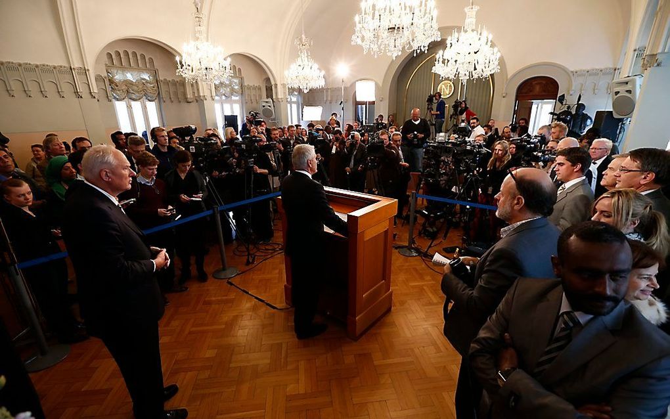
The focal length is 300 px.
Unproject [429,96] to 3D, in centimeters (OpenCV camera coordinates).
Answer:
(293, -348, 915)

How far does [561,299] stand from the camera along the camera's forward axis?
1006 mm

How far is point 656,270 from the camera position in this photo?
1.16 m

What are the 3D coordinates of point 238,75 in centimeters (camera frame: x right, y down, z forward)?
(-404, -561, 1238)

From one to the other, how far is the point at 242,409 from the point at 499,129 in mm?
11756

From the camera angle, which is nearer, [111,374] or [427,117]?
[111,374]

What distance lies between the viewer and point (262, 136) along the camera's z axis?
545cm

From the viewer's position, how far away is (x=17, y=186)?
95.3 inches

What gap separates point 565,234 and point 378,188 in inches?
172

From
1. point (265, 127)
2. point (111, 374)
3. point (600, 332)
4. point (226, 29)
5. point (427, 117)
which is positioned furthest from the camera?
point (427, 117)

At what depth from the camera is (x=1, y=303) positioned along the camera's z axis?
2.72 metres

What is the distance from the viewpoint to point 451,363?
2.46 meters

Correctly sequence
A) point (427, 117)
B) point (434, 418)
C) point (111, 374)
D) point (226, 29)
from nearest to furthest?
point (434, 418) < point (111, 374) < point (226, 29) < point (427, 117)

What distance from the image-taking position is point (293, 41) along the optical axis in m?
12.1

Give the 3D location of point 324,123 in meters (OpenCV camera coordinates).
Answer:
(-0.52, -4.38, 15.15)

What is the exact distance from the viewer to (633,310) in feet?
2.90

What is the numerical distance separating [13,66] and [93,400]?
906 centimetres

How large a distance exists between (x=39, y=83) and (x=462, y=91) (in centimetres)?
1327

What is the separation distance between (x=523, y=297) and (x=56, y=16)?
36.2 ft

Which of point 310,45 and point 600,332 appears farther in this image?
point 310,45

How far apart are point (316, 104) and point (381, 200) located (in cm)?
1350

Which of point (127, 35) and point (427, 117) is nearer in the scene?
point (127, 35)

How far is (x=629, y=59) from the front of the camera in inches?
297
